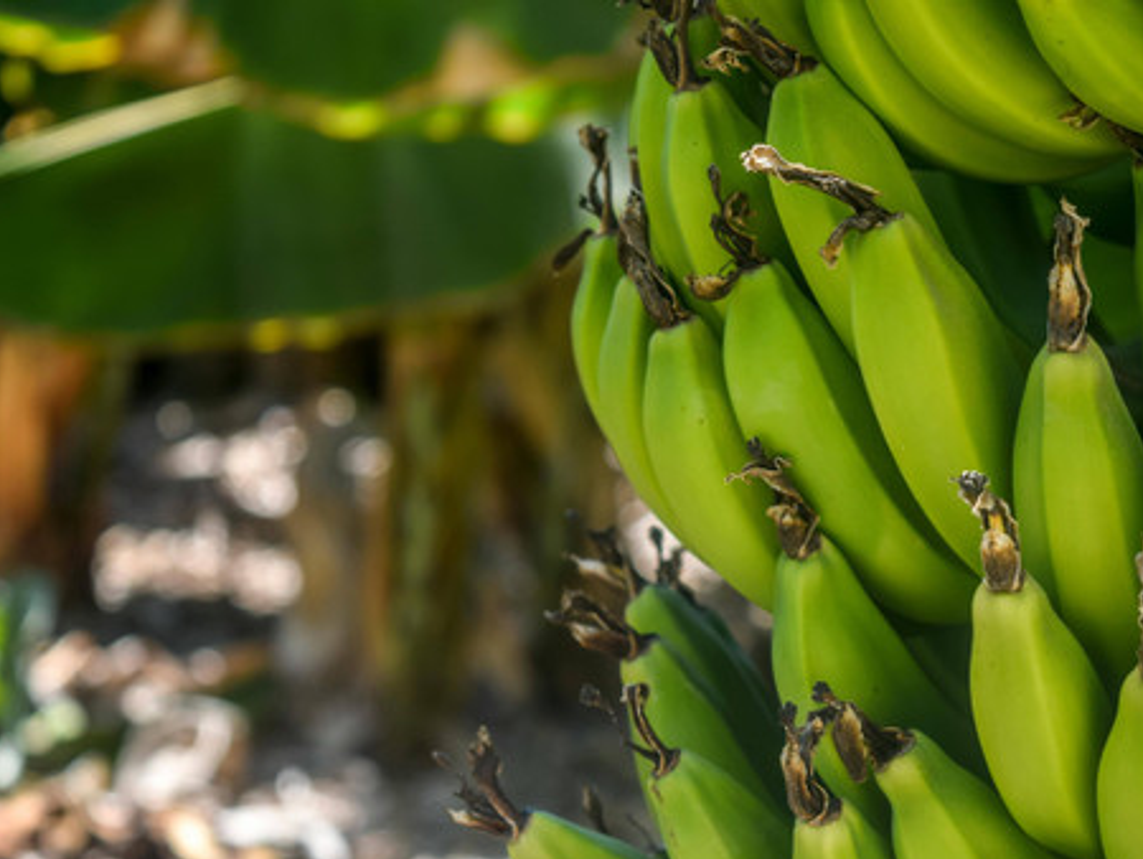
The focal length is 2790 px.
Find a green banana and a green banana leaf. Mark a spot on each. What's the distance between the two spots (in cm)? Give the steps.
Green banana: pixel (1080, 468), depth ≈ 76.0 cm
Green banana leaf: pixel (229, 217), depth ≈ 229.8 cm
Gap in the image plane ≈ 52.0 cm
Depth gap = 229.8 − 76.0 = 153.8 cm
Straight-line distance = √(gap in the image plane² + depth gap²) = √(52.0² + 153.8²) = 162.4 cm
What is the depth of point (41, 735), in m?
2.471
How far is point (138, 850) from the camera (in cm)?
222.6
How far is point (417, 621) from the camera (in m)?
2.743
